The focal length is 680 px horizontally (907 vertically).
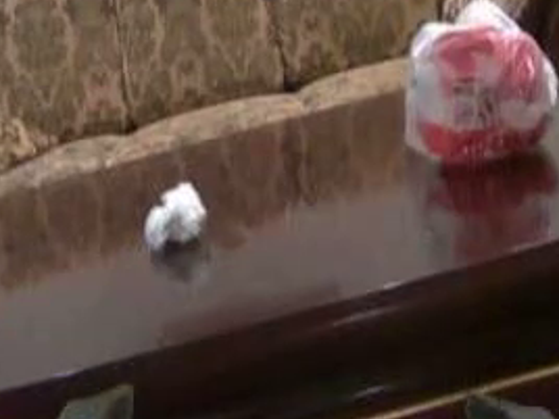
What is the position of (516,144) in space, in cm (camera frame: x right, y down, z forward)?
(25.9, -5.4, 74.8)

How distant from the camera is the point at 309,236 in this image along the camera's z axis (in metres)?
0.69

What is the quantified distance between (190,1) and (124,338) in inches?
69.31

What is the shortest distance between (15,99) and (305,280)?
1869mm

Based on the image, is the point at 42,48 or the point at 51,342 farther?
the point at 42,48

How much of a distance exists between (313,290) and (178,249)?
0.22 meters

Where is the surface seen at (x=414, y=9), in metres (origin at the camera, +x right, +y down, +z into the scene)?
(0.431, -0.484, 2.179)

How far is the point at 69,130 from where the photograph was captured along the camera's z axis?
7.233 ft

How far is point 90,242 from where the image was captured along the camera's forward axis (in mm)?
836

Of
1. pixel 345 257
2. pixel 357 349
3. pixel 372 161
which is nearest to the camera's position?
pixel 357 349

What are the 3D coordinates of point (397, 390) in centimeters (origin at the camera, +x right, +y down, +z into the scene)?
(9.8, 11.4, 57.4)

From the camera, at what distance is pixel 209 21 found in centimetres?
221.0

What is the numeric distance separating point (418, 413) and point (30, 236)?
1.918 feet

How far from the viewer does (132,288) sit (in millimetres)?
659

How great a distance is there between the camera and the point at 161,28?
2.21 meters

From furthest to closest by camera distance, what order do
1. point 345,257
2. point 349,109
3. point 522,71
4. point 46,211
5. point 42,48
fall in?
point 42,48 > point 349,109 > point 46,211 > point 522,71 > point 345,257

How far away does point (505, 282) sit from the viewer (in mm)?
543

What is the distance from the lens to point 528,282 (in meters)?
0.55

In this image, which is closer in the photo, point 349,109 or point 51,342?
point 51,342

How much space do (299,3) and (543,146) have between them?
4.943ft

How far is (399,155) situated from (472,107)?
150 millimetres

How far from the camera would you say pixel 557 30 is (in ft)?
5.56

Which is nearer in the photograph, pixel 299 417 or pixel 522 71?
pixel 299 417
